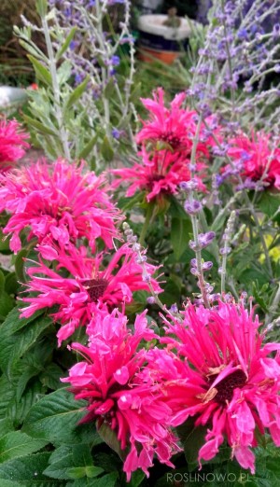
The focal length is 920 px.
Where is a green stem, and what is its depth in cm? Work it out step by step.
Location: (147, 224)
Edge pixels: (140, 244), (151, 204)
Apparent size = √((151 − 140)² + (244 − 204)²) = 41 px
True size ≈ 2.9 cm
Distance from the camera = focal length × true size ÷ apparent size = 920 × 2.9 ÷ 41 = 65.1 cm
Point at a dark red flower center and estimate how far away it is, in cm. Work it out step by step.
Location: (229, 386)
Edge pixels: (215, 400), (243, 371)
Apparent size = √((243 − 215)² + (400 − 371)²) = 40 px
True size ≈ 1.8 cm
Distance from the camera = focal length × true size ÷ apparent size = 920 × 1.8 ÷ 40 = 41.4 cm
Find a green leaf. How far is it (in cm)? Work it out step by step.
Location: (60, 420)
Edge pixels: (29, 411), (99, 438)
Apparent size = √((99 − 29)² + (438 − 411)²) = 75 px
True size ≈ 3.6 cm
Distance from the camera = focal length × true size ÷ apparent size = 920 × 3.6 ÷ 75 = 44.2 cm
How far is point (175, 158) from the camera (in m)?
0.644
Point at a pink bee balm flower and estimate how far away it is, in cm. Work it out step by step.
Location: (123, 390)
Edge pixels: (97, 315), (147, 474)
Apparent size = √((147 − 97)² + (474 − 315)²) = 167 px
True size ≈ 7.5 cm
Distance from the camera = focal length × true size ÷ apparent size = 920 × 7.5 ÷ 167 = 41.3 cm
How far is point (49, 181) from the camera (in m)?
0.563
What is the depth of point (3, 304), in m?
0.586
